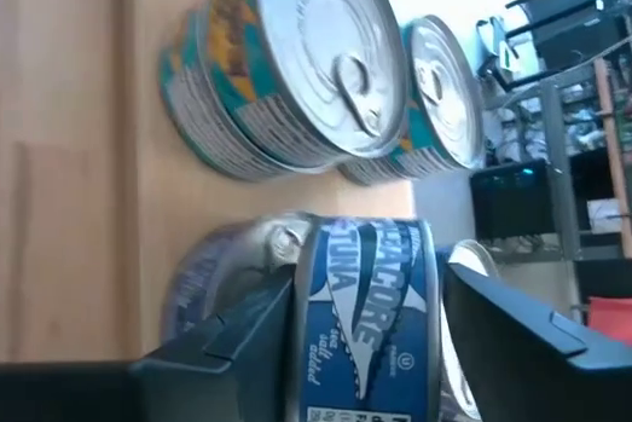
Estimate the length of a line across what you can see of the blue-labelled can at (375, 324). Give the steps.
Actual size ≈ 3.2 cm
Endpoints: (294, 322), (439, 327)
Apparent size = sqrt((439 - 294)^2 + (327 - 322)^2) = 145 px
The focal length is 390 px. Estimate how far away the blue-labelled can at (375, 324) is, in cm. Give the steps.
Depth = focal length * actual size / apparent size = 390 * 3.2 / 145 = 8.6 cm
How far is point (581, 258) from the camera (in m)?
2.499
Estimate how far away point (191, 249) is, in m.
0.158
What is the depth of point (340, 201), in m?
0.233
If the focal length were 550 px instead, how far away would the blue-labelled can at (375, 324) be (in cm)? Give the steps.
Depth = focal length * actual size / apparent size = 550 * 3.2 / 145 = 12.1 cm
